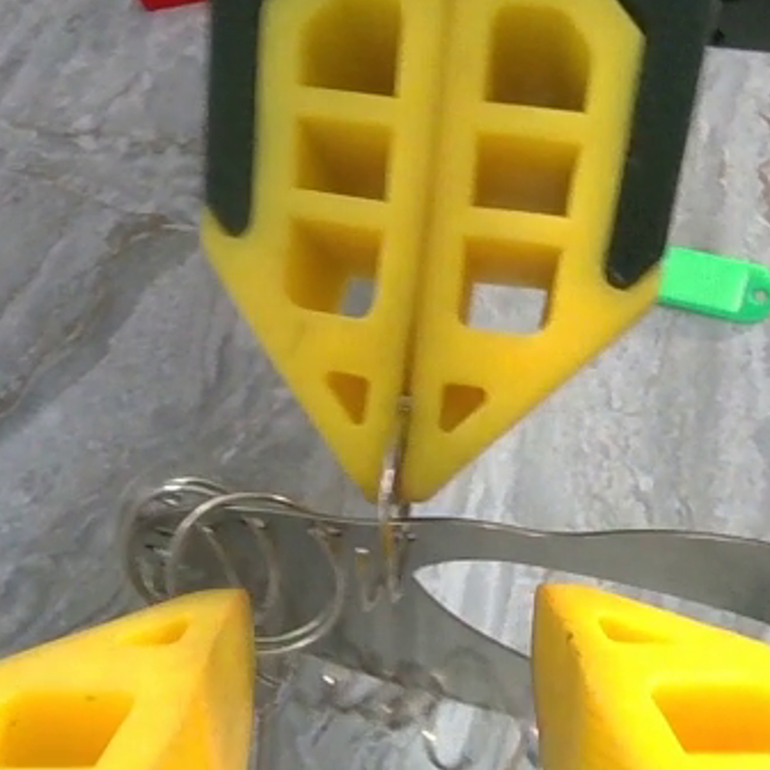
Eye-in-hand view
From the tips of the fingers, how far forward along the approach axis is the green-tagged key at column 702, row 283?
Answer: 210 mm.
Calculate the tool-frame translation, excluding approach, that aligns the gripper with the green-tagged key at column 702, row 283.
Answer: Right: 107 mm and down: 54 mm.
